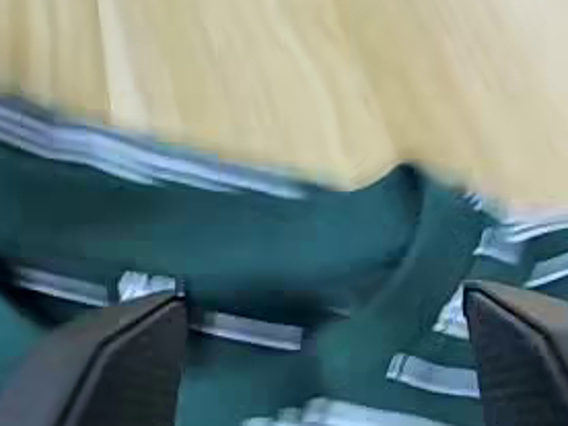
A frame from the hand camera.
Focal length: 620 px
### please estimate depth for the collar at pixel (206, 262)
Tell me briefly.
Depth: 16.8cm.

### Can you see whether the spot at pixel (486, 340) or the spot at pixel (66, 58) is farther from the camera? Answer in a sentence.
The spot at pixel (66, 58) is further.

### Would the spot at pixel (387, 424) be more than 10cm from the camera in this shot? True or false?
true

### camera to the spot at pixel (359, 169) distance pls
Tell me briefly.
About 19.7cm from the camera.

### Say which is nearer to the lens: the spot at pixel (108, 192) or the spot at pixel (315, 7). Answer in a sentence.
The spot at pixel (108, 192) is closer to the camera.

